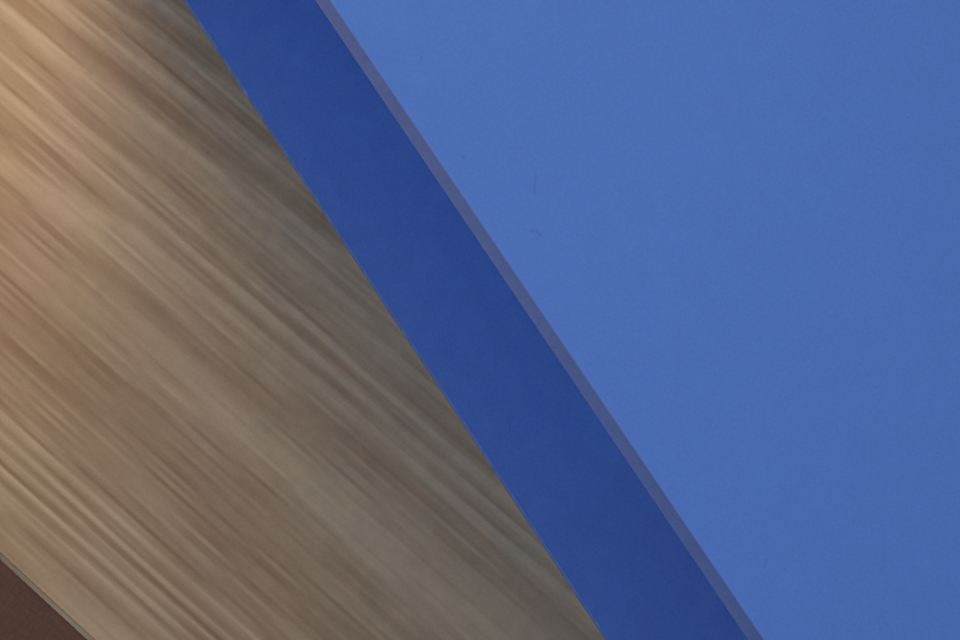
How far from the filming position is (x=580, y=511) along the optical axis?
0.537 meters

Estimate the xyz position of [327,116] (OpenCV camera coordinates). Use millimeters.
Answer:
(-49, -65, 563)

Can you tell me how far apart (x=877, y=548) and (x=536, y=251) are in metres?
0.070

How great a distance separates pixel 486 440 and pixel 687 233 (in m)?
0.268

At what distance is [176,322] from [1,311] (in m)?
0.057

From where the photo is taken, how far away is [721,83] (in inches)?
11.26

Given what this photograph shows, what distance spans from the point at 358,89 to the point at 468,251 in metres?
0.064

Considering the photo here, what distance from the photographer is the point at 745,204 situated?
28.2 cm

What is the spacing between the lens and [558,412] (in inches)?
21.40

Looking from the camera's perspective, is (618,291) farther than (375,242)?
No

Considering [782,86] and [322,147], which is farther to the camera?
[322,147]

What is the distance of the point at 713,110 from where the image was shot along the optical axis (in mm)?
285

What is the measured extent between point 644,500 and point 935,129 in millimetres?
269

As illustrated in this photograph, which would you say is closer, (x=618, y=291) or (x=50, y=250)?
(x=618, y=291)

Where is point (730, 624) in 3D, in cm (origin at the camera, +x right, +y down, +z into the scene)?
(7.6, 9.2, 53.0)

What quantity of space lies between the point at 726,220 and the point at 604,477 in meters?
0.266

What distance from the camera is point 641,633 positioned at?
53.0cm

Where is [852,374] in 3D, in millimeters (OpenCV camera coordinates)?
(59, 9, 276)

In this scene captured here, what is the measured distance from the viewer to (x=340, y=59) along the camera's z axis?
1.862ft

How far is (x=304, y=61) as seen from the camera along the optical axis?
1.861 ft

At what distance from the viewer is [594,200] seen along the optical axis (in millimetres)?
282
